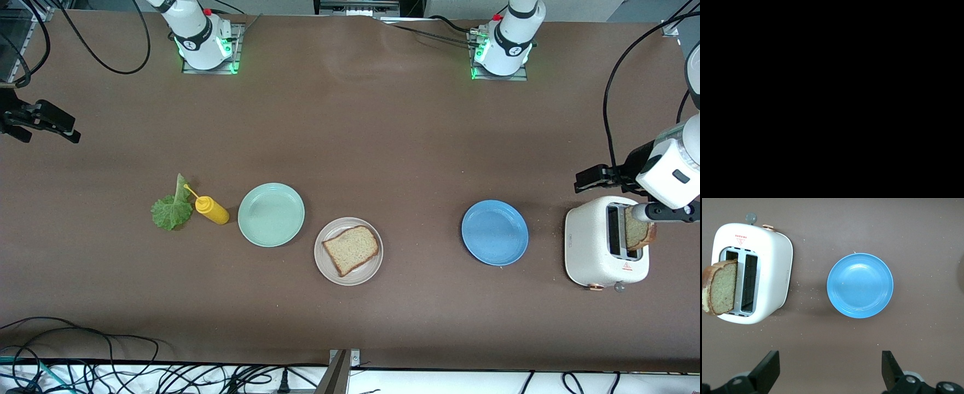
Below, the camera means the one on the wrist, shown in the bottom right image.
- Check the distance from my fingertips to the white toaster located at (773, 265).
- 0.282 m
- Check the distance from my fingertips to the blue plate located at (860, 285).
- 0.382 m
